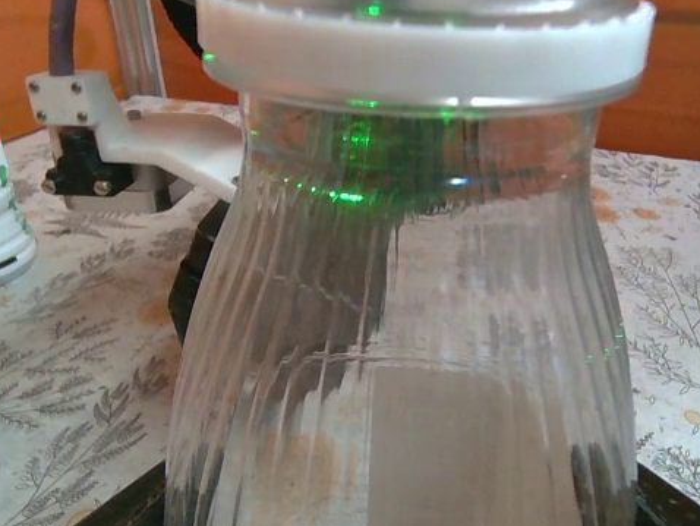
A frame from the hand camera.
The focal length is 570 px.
<question>Relative to the camera, is the spot at (x=188, y=199) farther off than the spot at (x=648, y=267)? Reply YES or NO.</question>
<answer>YES</answer>
<question>Where along the depth axis is the spot at (x=53, y=412), counting from the camera? Report lengths in millimetres. Tell me briefly.</question>
<answer>267 mm from the camera.</answer>
<question>Looking at this photo, what's the depth of the spot at (x=13, y=53)? Report lengths in millimetres. Tell me briefly.</question>
<answer>635 mm.</answer>
